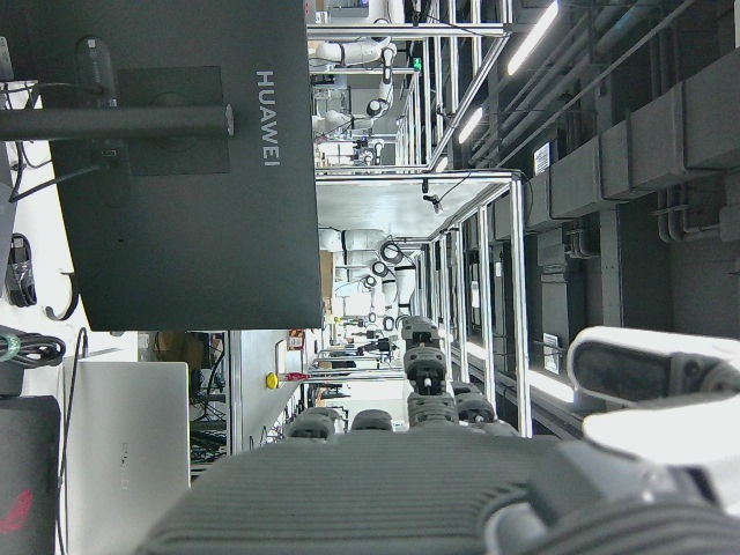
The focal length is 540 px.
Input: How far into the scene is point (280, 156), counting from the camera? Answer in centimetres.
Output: 65.0 cm
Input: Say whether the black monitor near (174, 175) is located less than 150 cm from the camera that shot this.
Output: yes
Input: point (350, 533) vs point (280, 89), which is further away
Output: point (280, 89)
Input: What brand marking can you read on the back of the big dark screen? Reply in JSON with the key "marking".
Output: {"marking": "HUAWEI"}
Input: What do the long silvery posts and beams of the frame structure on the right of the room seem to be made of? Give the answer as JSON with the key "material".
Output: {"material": "metal"}
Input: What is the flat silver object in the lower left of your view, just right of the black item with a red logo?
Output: It looks like a silver laptop.
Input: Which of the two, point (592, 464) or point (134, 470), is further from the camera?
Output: point (134, 470)
